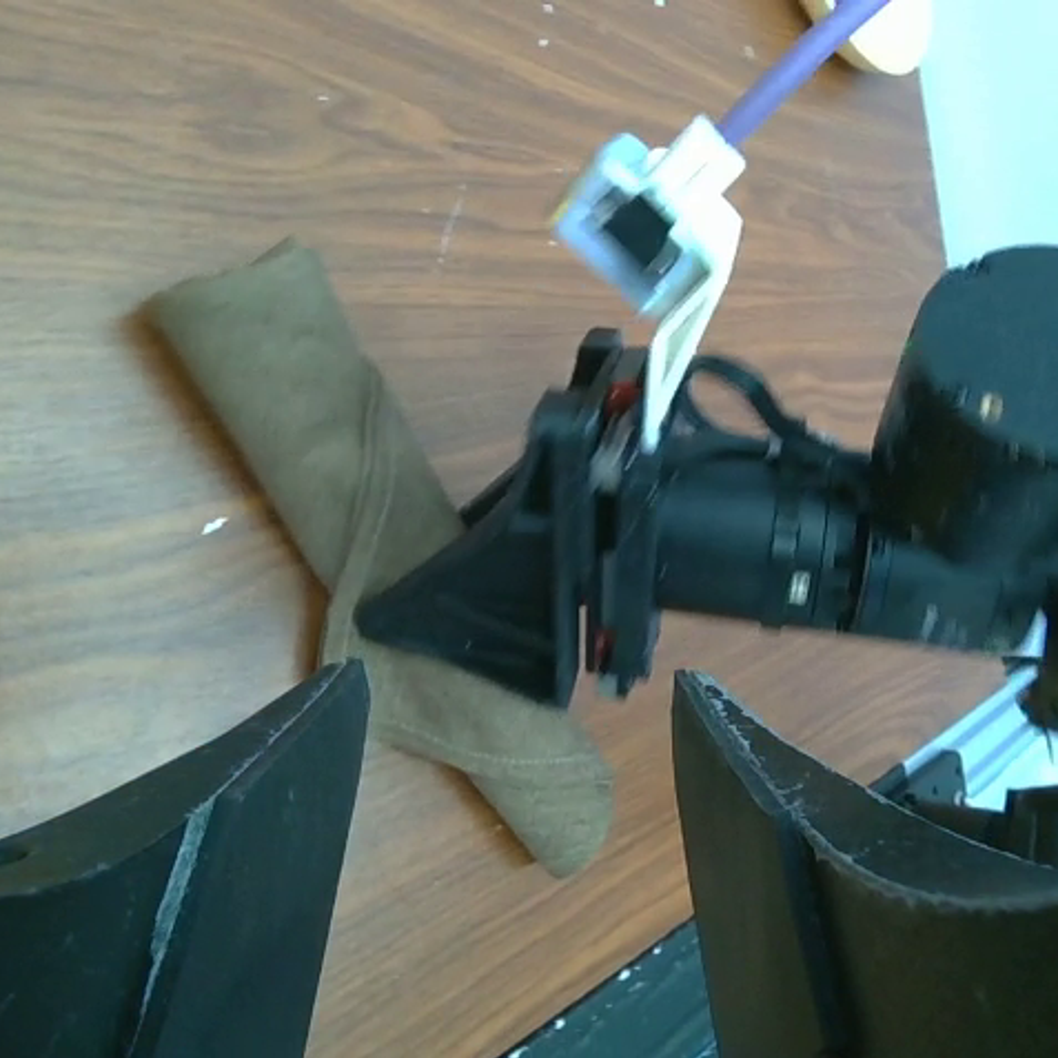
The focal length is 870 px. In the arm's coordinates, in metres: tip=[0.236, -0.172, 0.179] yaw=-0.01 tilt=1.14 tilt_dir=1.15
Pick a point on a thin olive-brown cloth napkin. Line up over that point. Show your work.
Thin olive-brown cloth napkin: pixel (262, 333)
Spot straight below the gripper: (180, 673)
Offset right in the picture ~ 0.008 m
Offset up in the picture ~ 0.105 m
Picture right, in the arm's axes = (cos(yaw), sin(yaw)) = (cos(-0.01), sin(-0.01)) = (1.000, -0.010)
Picture up, in the arm's axes = (-sin(yaw), cos(yaw)) = (0.010, 1.000)
Move = offset right * picture right + offset up * picture up = 0.008 * (1.000, -0.010) + 0.105 * (0.010, 1.000) = (0.009, 0.105) m
Target = tip + move = (0.236, -0.172) + (0.009, 0.105) = (0.245, -0.067) m
Distance to move = sqrt(0.009**2 + 0.105**2) = 0.105 m
Already lined up (within 0.02 m)? 0.105 >= 0.02, so no
